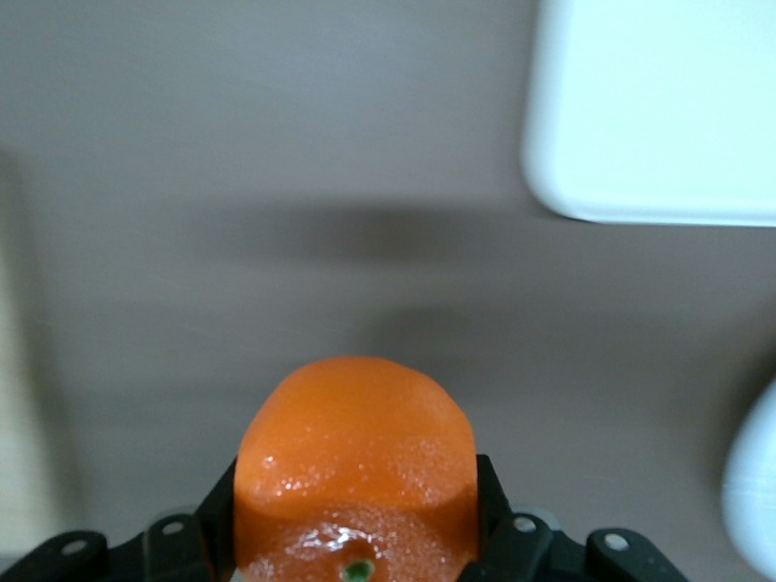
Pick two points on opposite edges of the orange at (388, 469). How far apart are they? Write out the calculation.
Real span ~ 6.5 cm
Edges: (237, 469), (475, 469)
Span in the image = 475 - 237 = 238 px
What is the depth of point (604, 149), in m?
0.24
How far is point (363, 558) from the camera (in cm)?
11.4
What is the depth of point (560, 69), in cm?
23.1
